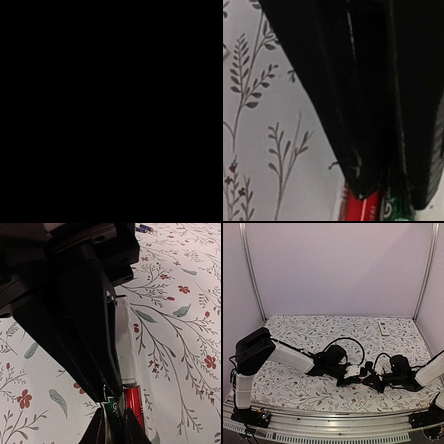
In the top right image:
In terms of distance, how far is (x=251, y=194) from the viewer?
0.151m

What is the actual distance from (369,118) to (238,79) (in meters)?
0.104

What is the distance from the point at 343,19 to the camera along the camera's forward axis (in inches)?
3.10

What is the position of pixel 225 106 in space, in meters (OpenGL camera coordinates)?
(-0.056, 0.001, -0.173)

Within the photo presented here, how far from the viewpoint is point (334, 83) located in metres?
0.081

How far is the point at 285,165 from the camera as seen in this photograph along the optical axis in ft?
0.490

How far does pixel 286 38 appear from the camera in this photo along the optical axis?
0.081 meters

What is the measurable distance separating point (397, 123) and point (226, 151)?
4.27 inches

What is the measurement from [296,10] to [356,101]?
27mm

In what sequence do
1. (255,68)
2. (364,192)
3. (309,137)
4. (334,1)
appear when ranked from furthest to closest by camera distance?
(255,68), (309,137), (364,192), (334,1)

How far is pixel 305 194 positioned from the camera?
14.1 cm

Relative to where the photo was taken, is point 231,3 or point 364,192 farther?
point 231,3

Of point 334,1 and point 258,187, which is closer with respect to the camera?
point 334,1

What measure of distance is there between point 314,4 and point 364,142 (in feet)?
0.123

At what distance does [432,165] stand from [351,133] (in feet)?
0.074

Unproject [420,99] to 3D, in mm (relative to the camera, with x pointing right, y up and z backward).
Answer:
(19, 2, -73)

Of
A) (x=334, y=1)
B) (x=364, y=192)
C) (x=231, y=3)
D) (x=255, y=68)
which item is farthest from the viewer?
(x=231, y=3)

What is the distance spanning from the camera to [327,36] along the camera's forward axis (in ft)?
0.251

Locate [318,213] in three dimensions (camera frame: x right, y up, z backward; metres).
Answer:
(-0.007, -0.041, -0.136)

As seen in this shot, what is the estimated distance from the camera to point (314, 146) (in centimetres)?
14.7

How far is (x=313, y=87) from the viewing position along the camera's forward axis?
0.084m

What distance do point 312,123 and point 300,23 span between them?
7.8 centimetres

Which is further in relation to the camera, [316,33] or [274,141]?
[274,141]
